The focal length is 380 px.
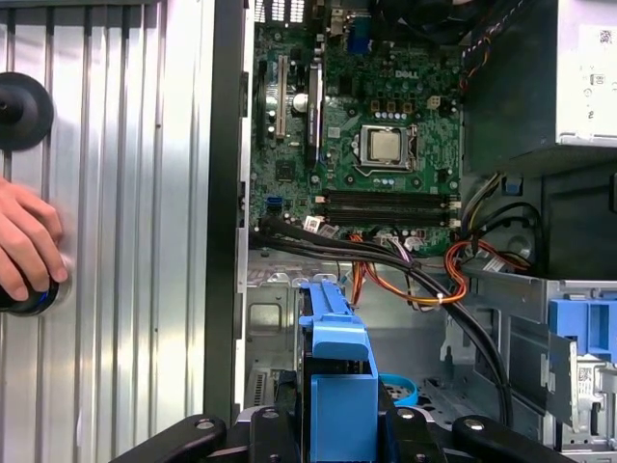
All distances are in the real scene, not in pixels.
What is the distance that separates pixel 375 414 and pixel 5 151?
1.567 feet

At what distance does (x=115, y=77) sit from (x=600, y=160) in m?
0.494

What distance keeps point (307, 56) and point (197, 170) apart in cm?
17.4

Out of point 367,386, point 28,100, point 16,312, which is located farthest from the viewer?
point 28,100

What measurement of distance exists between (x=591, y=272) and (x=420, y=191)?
183 mm

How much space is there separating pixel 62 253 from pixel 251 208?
0.213m

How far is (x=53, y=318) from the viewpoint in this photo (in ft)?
1.346

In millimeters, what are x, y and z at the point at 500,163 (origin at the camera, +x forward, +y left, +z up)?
(367, -186, 71)

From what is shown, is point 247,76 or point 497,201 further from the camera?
point 497,201

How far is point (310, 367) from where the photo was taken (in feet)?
0.393

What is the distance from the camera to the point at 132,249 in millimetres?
418

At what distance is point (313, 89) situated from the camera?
348mm

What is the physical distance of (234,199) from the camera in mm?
254

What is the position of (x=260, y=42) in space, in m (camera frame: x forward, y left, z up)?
(0.411, 0.052, 0.210)

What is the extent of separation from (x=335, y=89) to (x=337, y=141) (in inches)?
2.29

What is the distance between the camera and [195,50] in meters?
0.423

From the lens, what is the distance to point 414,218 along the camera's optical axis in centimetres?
41.9

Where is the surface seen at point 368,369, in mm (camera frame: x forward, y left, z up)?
(122, -19, -43)

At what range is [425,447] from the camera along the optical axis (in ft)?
0.291

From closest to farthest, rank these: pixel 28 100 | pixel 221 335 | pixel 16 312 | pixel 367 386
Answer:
pixel 367 386, pixel 221 335, pixel 16 312, pixel 28 100

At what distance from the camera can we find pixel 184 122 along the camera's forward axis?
16.64 inches

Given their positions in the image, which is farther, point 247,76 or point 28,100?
point 28,100

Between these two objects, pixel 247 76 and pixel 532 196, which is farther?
pixel 532 196
